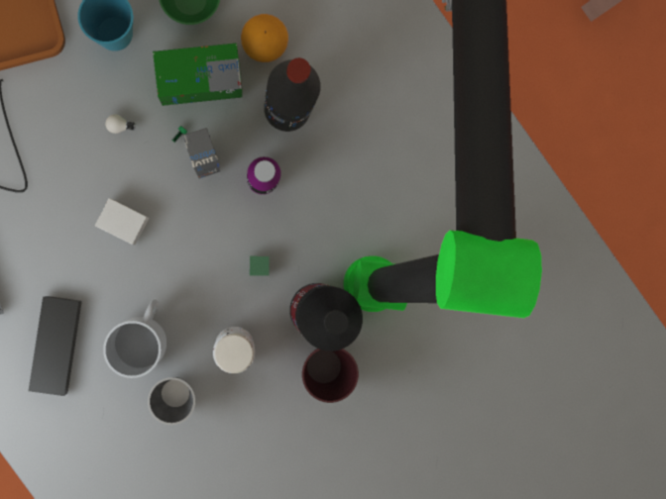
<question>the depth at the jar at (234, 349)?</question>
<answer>~1.34 m.</answer>
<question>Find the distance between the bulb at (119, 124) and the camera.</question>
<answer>~1.43 m.</answer>
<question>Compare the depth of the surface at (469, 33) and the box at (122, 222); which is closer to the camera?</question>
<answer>The surface at (469, 33).</answer>
